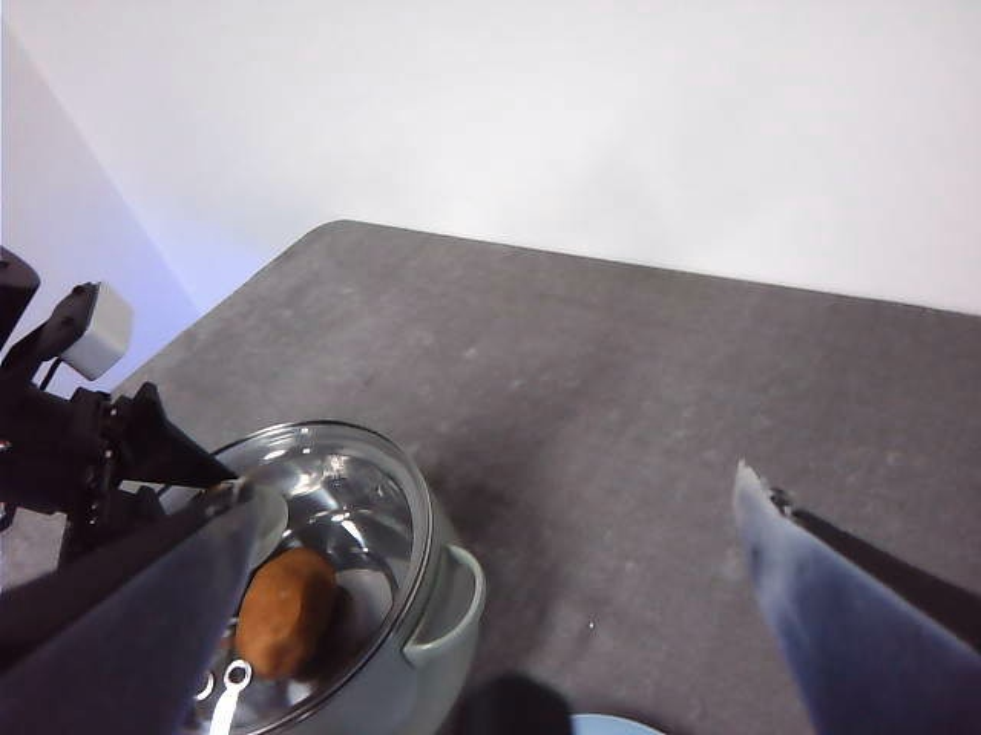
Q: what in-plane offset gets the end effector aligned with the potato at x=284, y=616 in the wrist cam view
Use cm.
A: left 14.5 centimetres, down 25.1 centimetres
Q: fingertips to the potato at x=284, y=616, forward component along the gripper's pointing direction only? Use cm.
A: around 25.5 centimetres
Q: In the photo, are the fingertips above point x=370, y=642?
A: yes
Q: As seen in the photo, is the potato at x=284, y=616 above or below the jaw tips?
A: below
